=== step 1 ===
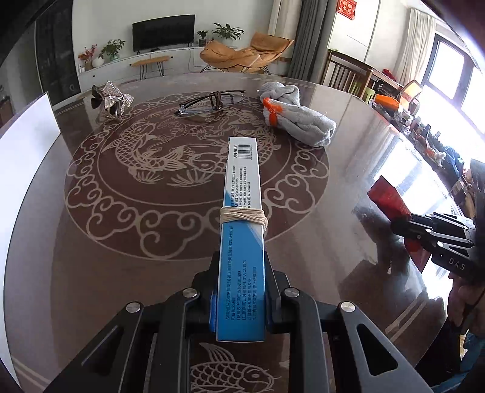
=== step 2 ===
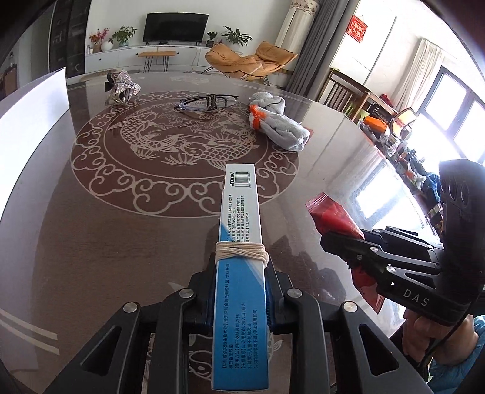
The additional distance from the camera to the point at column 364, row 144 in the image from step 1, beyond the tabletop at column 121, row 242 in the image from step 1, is 16.1 centimeters.
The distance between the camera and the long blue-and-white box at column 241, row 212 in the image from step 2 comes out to 10.7 centimeters.
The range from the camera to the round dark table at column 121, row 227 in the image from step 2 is 14.1 centimeters.
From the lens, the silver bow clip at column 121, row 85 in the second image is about 21.9 centimeters away.
